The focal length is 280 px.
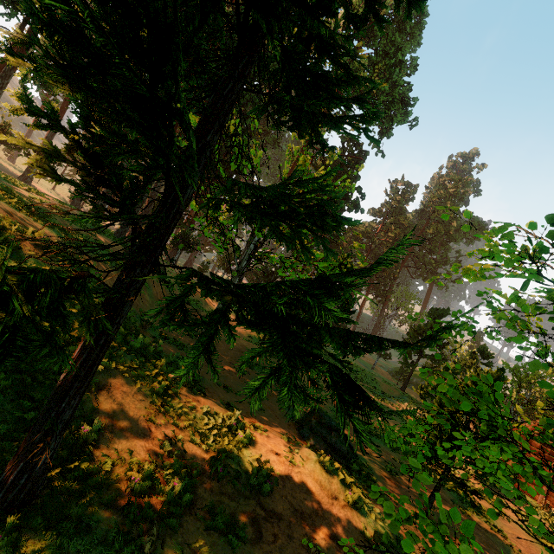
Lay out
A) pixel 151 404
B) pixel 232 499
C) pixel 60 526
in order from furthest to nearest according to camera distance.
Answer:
pixel 151 404 → pixel 232 499 → pixel 60 526

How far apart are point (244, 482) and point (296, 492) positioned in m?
1.51

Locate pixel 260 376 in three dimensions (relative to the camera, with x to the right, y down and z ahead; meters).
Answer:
(-0.14, 0.82, 2.28)

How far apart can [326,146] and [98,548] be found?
871 centimetres

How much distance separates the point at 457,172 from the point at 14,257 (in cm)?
8576

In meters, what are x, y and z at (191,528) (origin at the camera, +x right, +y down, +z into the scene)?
(-1.69, 4.98, 5.48)

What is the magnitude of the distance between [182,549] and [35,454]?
300 cm

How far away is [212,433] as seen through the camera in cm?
820

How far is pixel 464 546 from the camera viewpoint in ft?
4.75

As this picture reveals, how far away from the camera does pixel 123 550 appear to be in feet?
15.0

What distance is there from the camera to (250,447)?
27.8 ft

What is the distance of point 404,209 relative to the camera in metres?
55.2

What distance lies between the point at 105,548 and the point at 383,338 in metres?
5.52

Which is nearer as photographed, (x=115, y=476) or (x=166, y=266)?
(x=166, y=266)

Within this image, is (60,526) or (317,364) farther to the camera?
(60,526)

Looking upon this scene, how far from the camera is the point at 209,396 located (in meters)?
10.8

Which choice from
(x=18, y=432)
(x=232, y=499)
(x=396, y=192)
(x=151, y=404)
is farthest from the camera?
(x=396, y=192)

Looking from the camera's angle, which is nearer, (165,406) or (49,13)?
(49,13)

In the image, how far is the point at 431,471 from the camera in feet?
34.3

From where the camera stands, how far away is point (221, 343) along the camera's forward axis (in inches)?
789

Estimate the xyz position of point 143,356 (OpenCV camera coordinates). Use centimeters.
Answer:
(-468, 277, 970)

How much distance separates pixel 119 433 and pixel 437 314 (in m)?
35.5

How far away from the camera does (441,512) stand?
82.0 inches
